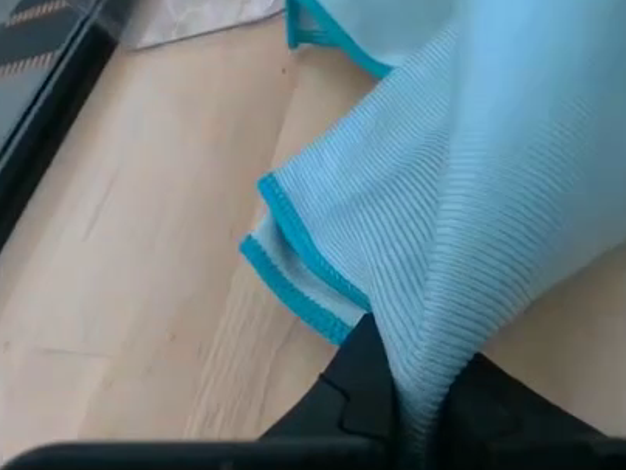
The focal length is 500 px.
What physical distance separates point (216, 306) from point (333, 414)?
0.408 feet

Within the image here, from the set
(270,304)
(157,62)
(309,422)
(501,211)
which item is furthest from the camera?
(157,62)

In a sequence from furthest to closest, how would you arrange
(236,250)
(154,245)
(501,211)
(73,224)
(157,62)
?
(157,62), (73,224), (154,245), (236,250), (501,211)

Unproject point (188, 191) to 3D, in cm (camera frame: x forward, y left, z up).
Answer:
(22.3, 5.4, 1.9)

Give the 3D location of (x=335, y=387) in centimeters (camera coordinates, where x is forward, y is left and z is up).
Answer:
(7.1, -0.3, -2.2)

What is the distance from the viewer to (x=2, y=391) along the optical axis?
213 millimetres

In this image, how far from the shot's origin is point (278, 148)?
21.0 cm

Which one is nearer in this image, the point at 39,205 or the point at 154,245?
the point at 154,245

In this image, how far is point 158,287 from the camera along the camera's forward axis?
7.89 inches

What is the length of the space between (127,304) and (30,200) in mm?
123

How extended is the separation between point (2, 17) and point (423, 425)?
12.753 ft

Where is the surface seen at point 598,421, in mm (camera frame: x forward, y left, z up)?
(107, -65, -42)

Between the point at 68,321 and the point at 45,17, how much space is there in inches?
130.87

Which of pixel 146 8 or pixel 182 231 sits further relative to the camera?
pixel 146 8

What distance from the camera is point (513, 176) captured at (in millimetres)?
89

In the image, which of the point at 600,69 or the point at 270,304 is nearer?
the point at 600,69

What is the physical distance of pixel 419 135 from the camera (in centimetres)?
13.6

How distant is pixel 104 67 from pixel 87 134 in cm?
6.0

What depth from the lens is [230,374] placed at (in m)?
0.16

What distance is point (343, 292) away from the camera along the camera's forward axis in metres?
0.13

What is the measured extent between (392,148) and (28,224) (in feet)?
0.71

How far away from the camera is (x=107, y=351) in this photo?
19.5 cm

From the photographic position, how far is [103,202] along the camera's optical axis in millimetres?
251
